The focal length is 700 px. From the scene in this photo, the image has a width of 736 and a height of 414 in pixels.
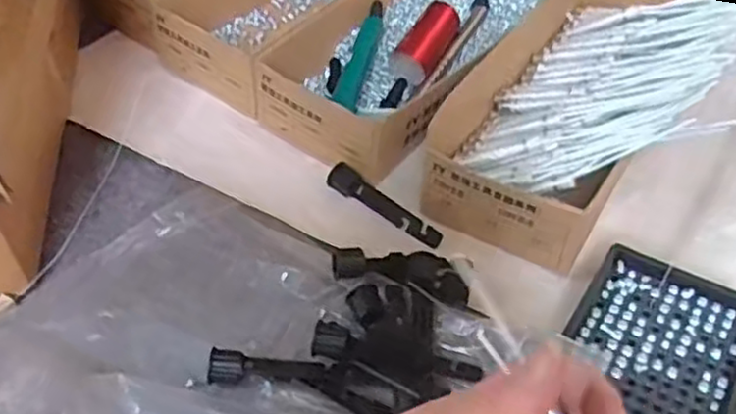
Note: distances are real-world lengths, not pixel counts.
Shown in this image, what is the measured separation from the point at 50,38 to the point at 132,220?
13.0 centimetres

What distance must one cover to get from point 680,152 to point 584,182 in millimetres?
133

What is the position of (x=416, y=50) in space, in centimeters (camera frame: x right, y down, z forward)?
(3.4, -11.0, 49.0)

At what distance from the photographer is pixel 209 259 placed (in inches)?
16.12

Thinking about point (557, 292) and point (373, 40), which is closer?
point (557, 292)

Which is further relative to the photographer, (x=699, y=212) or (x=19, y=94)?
(x=699, y=212)

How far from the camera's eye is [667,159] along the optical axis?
19.66 inches

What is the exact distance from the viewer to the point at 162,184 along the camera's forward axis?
0.455m

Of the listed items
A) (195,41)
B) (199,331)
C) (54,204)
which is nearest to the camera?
(199,331)

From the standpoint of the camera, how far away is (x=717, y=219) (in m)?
0.453

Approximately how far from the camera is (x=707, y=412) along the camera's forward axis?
1.101ft

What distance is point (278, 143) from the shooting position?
485mm

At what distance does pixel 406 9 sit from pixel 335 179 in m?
0.190

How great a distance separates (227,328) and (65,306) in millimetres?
87

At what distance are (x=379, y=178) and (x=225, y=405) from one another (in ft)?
0.602

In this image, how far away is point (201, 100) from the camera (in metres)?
0.523

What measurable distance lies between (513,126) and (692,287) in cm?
15.2

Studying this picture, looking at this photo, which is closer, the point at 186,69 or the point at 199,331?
the point at 199,331

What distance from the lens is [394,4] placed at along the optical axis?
56.5 centimetres

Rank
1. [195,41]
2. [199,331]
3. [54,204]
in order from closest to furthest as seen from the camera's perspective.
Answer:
[199,331] < [54,204] < [195,41]

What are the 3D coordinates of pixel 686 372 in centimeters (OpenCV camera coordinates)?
(16.4, 8.5, 35.2)

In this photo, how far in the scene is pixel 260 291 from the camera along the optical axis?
0.395m

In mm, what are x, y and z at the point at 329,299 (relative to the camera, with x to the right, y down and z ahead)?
(-22, 52, 392)
